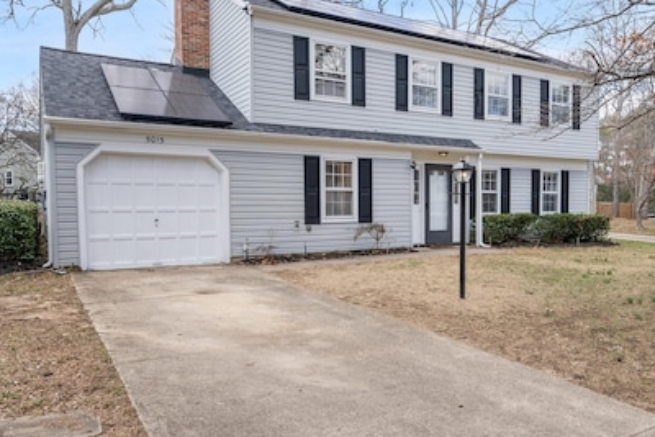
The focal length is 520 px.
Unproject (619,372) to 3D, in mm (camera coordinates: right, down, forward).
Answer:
(2568, 1350, 4417)

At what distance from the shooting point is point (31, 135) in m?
27.1

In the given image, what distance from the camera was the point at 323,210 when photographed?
1236 cm

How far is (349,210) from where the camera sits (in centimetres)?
1276

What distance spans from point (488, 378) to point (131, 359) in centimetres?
312

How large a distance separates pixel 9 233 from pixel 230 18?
646cm

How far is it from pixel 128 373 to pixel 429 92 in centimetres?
1158

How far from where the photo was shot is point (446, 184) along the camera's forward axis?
14.4 metres

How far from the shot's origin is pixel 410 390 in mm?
4038

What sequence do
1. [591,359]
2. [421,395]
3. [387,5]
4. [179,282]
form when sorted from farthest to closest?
[387,5] > [179,282] > [591,359] > [421,395]

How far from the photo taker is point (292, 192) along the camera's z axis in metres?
11.9

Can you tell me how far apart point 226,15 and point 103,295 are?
7.52m

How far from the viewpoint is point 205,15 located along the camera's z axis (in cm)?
1339

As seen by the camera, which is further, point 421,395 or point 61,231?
point 61,231

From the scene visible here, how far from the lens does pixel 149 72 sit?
12.3m

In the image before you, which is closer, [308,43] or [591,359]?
[591,359]

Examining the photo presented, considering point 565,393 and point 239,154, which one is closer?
point 565,393

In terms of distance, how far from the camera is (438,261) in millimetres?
11341

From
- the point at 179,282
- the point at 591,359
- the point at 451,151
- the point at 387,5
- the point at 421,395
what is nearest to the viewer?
the point at 421,395

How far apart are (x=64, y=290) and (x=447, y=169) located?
9.91m

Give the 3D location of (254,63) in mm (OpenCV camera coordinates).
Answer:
(-1541, -3352, 11487)

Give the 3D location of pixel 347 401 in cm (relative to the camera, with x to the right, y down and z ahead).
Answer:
(16, 134, 382)

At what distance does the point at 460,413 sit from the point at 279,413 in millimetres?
1259
